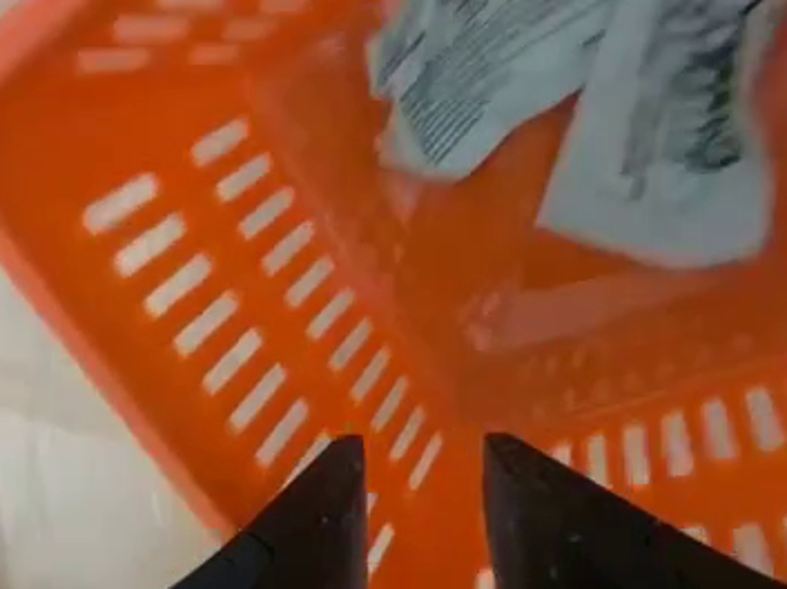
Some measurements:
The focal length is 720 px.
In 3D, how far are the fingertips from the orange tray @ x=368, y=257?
41 mm

